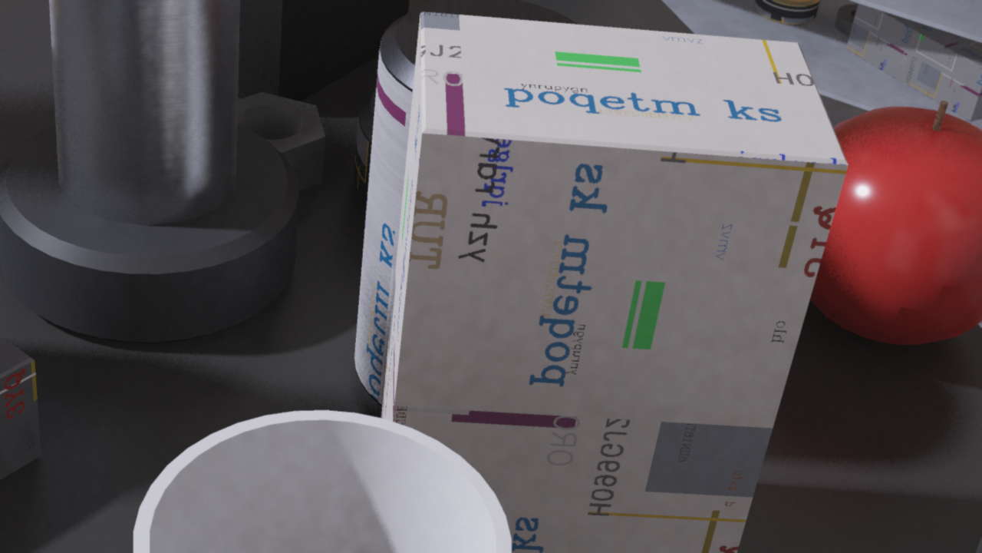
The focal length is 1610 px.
Input: In this picture, how far from the camera is the point at x=441, y=1? I need it in cm.
Output: 47.3
Input: From where the camera sits, does the point at x=74, y=462 lie nearer than the point at x=781, y=28?
Output: yes
Input: Any idea how far the point at x=441, y=1 is from the point at x=781, y=28? I need it in cm.
Output: 172.7
Input: What is the depth value of the point at x=911, y=206? I need it in cm.
Output: 51.9
Input: Depth estimate for the box at x=607, y=271, please. I need it in cm.
Output: 38.0
Input: Taking depth into account, what's the distance between the box at x=607, y=271 and the point at x=911, y=206? I need it in cm.
Output: 17.7
Input: Estimate depth: the point at x=764, y=355. I need it in cm.
Output: 39.7
